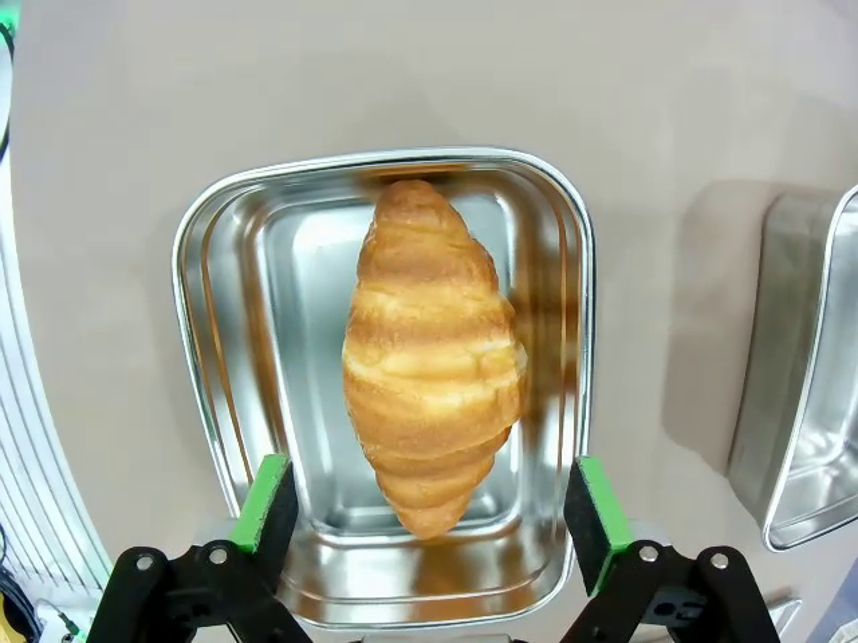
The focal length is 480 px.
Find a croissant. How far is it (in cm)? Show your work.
Location: (432, 356)
Edge pixels: (342, 350), (524, 373)
Span in the image = √((524 − 342)² + (373 − 350)²) = 183 px
Physical span ≈ 6.2 cm
Depth = focal length × physical span ÷ span in the image = 480 × 6.2 ÷ 183 = 16.3 cm
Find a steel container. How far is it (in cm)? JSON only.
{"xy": [221, 401], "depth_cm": 15.6}
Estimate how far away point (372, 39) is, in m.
0.166
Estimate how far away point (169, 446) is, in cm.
21.5
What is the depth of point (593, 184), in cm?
18.5
